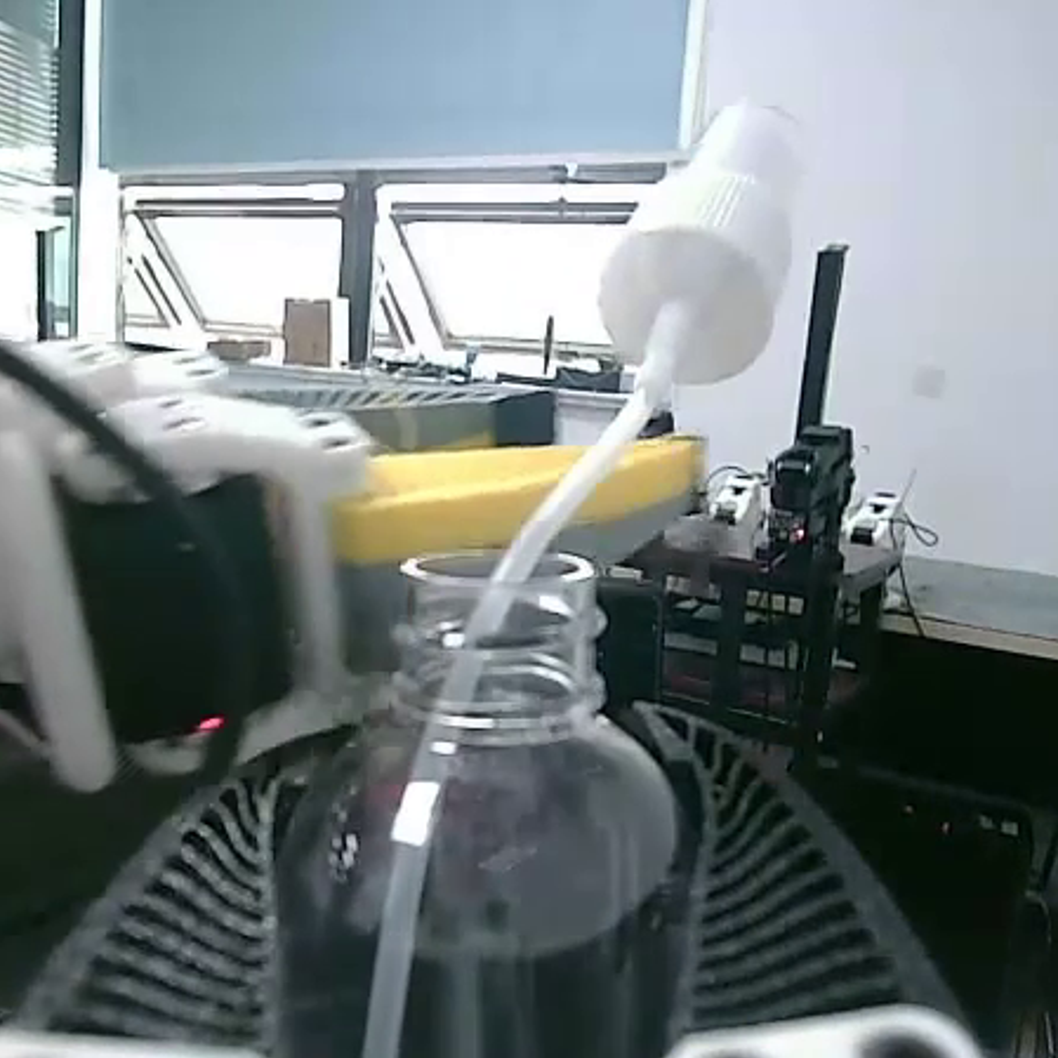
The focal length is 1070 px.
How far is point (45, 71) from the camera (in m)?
3.31
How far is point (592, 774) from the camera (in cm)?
10.7
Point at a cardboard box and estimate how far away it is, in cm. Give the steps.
Position in the image: (314, 328)
Opposite edges: (283, 332), (347, 332)
Span in pixels = 347 − 283 = 64 px
Physical span ≈ 17.2 cm
Depth = focal length × physical span / span in pixels = 1070 × 17.2 / 64 = 287.6 cm
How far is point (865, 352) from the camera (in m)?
2.06
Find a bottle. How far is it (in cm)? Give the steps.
Position in the image: (550, 936)
Opposite edges: (286, 838), (689, 838)
Span in pixels = 689 − 286 = 403 px
Physical span ≈ 4.0 cm
Depth = focal length × physical span / span in pixels = 1070 × 4.0 / 403 = 10.6 cm
